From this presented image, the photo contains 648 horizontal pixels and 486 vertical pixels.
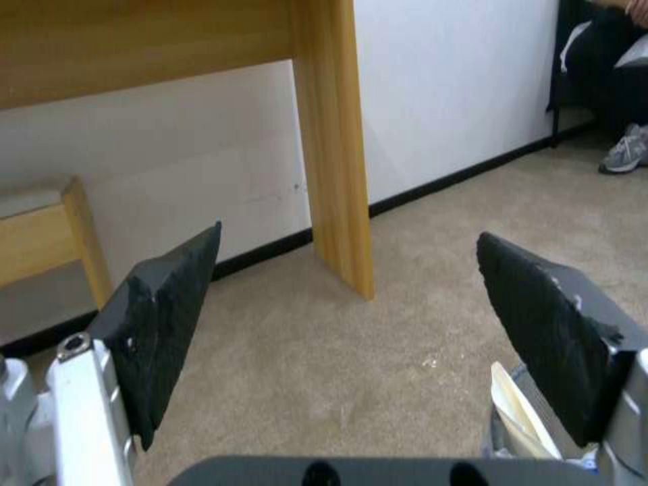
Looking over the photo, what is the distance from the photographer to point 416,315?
93.7 centimetres

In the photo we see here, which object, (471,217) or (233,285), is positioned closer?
(233,285)

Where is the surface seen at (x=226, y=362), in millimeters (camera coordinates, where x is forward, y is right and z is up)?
(901, -270, -248)

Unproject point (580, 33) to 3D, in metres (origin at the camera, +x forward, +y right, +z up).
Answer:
(1.765, 1.388, 0.850)

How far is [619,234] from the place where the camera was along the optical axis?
1.12 m

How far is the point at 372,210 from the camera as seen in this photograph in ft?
5.10

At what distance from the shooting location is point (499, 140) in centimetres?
185.5

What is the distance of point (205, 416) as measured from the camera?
2.484 ft

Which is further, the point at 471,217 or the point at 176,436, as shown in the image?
the point at 471,217

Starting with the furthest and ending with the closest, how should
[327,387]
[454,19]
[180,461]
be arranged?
[454,19] > [327,387] > [180,461]

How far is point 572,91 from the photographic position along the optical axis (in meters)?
1.86

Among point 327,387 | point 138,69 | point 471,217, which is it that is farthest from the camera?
point 471,217

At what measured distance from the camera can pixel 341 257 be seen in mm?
1144

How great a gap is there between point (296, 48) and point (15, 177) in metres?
0.94

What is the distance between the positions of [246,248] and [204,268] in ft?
4.09

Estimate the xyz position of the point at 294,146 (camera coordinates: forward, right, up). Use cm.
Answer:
(136.0, -12.3, 29.7)

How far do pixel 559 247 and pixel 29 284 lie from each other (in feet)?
5.75

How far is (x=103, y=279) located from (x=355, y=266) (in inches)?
31.38

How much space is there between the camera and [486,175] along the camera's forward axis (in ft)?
5.93

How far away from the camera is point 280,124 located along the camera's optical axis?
1319 mm

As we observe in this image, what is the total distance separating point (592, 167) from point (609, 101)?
0.29 m

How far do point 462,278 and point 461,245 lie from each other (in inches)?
8.17

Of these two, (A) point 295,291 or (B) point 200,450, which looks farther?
(A) point 295,291
